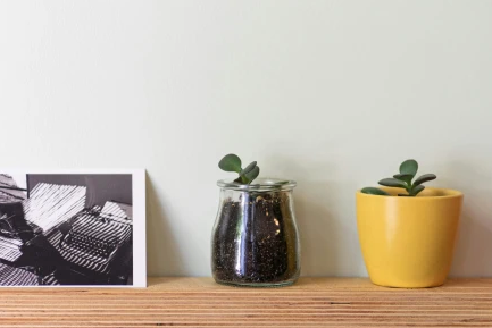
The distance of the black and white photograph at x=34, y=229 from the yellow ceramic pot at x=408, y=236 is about 256 millimetres.
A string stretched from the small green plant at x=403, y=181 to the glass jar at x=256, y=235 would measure 106 millimetres.
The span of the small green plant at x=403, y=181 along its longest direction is 50 millimetres.
